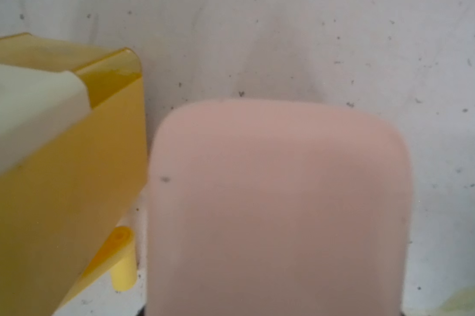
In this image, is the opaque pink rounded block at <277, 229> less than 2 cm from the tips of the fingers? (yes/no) No
